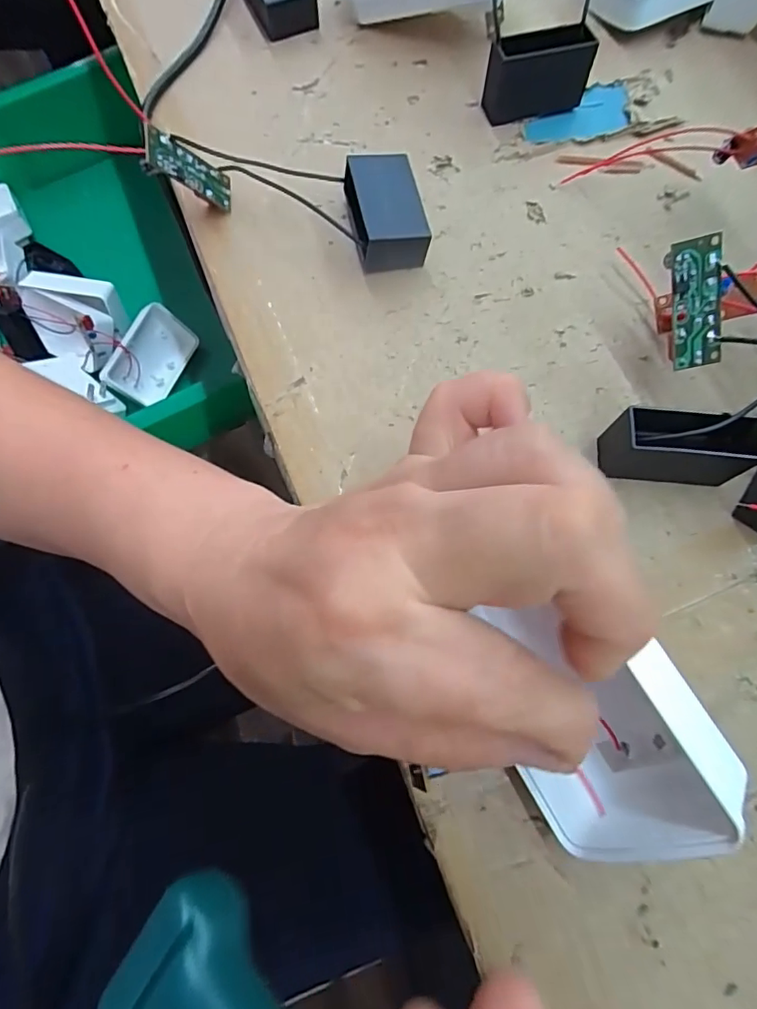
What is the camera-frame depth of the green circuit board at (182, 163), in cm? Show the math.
Opposite edges: (146, 126), (228, 212)
Physical size across the line of sight ≈ 5.2 cm
Size in pixels = √((228 − 146)² + (212 − 126)²) = 119 px
Focal length ≈ 510 px
Distance from the camera = focal length × physical size / size in pixels = 510 × 5.2 / 119 = 22.3 cm
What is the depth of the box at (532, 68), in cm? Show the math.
Opposite edges: (486, 73), (590, 73)
Physical size across the line of sight ≈ 5.2 cm
Size in pixels = 590 − 486 = 104 px
Distance from the camera = focal length × physical size / size in pixels = 510 × 5.2 / 104 = 25.5 cm
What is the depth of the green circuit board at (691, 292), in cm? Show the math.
Opposite edges: (694, 238), (694, 368)
Physical size across the line of sight ≈ 4.7 cm
Size in pixels = 368 − 238 = 130 px
Distance from the camera = focal length × physical size / size in pixels = 510 × 4.7 / 130 = 18.4 cm
